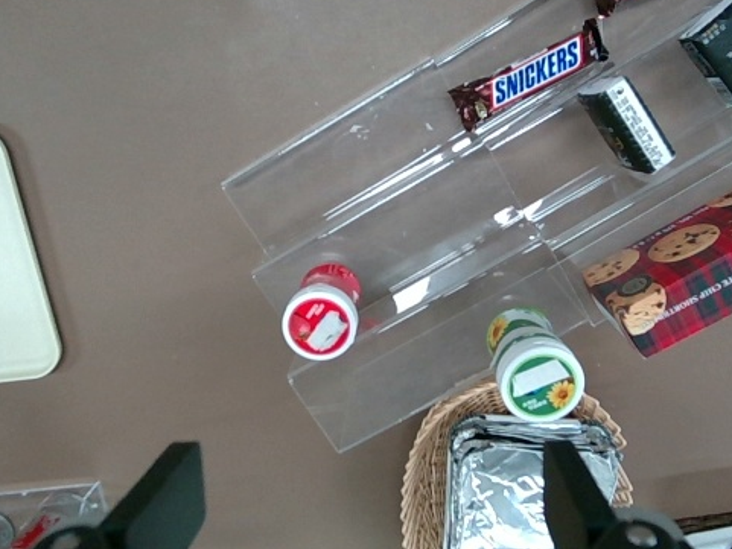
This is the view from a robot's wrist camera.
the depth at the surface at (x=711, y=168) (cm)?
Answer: Approx. 53.1 cm.
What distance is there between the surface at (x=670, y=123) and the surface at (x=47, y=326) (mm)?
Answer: Approx. 620 mm.
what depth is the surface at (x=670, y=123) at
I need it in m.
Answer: Approx. 0.528 m.
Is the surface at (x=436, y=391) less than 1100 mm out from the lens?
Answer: Yes.
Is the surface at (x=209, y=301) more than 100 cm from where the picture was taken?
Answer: No.
